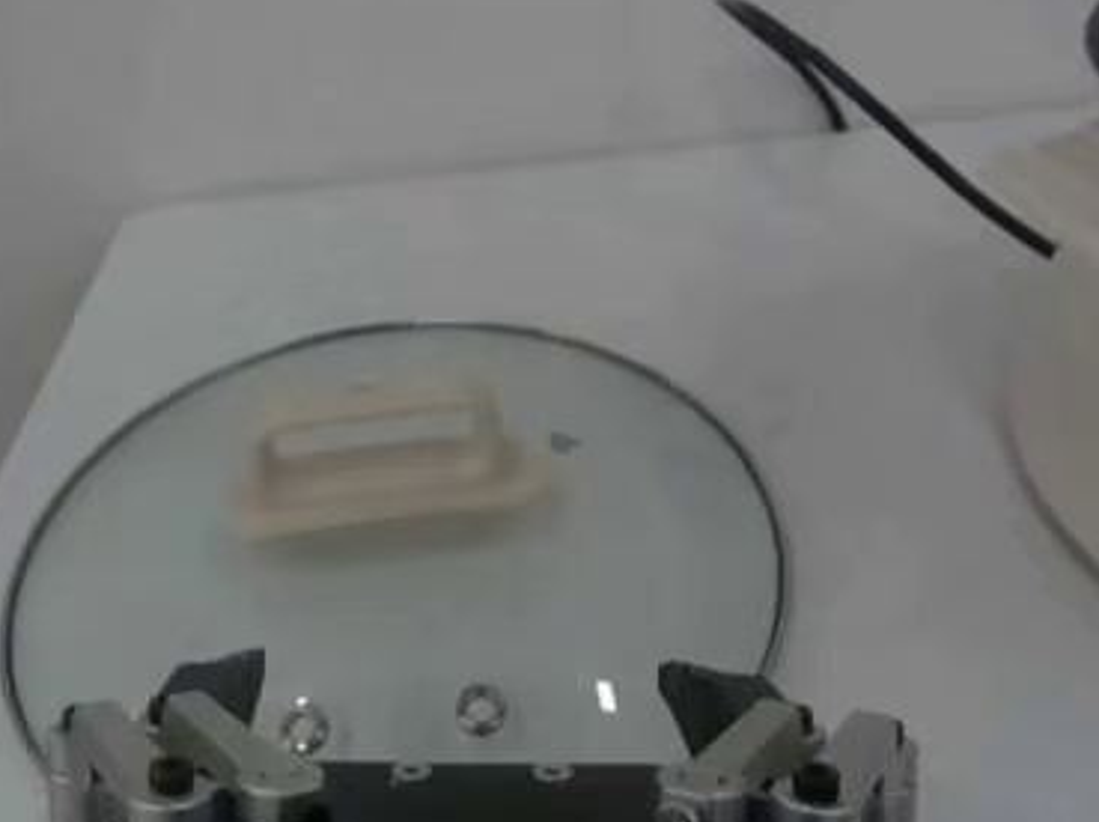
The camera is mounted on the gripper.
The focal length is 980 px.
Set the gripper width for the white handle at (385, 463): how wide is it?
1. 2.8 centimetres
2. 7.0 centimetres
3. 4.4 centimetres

3

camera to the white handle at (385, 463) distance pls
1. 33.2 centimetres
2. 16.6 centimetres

1

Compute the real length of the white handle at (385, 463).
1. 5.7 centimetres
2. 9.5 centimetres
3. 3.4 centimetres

2

